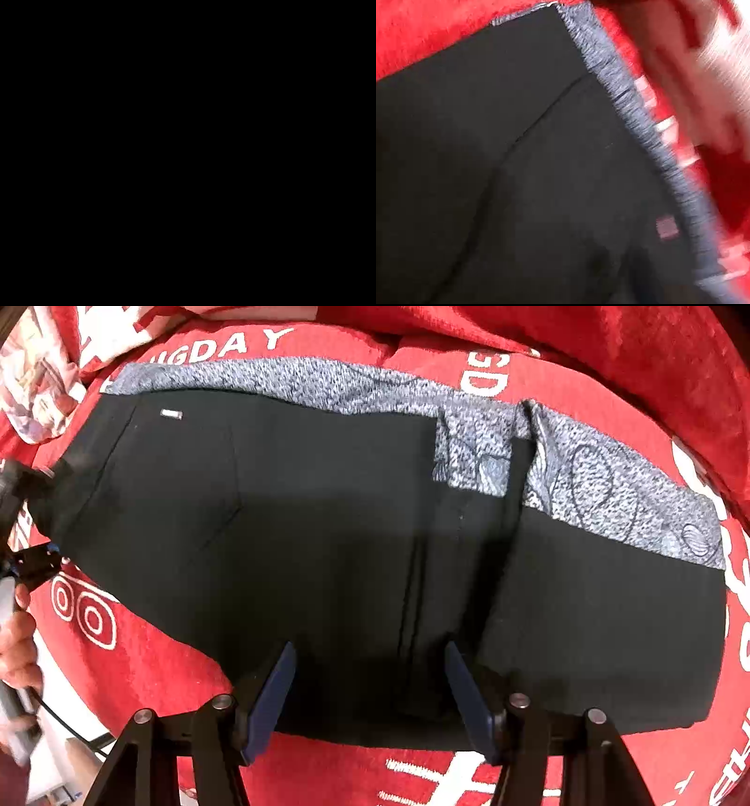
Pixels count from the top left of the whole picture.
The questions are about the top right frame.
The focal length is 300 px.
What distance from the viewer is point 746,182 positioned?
0.941 feet

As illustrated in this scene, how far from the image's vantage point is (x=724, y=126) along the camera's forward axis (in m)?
0.258

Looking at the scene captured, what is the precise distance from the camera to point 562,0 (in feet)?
0.621

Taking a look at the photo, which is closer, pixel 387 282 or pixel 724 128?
pixel 387 282

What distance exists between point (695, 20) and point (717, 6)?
0.023 m

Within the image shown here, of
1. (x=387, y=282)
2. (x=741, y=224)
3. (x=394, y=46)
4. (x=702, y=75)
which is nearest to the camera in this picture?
(x=387, y=282)

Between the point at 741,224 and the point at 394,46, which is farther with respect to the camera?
the point at 741,224

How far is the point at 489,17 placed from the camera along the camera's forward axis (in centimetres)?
14.9

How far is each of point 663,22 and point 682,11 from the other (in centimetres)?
2.1

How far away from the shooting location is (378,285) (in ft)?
0.281

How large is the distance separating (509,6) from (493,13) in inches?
0.50

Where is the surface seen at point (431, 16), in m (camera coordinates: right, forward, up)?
(-0.063, 0.129, 0.068)

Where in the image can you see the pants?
[489,206]

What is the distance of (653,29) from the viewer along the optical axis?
0.225m

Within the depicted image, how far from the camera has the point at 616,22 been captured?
223 millimetres

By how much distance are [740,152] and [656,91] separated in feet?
0.364

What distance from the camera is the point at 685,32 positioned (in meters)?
0.212

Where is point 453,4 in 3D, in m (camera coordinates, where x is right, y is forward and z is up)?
(-0.056, 0.137, 0.078)
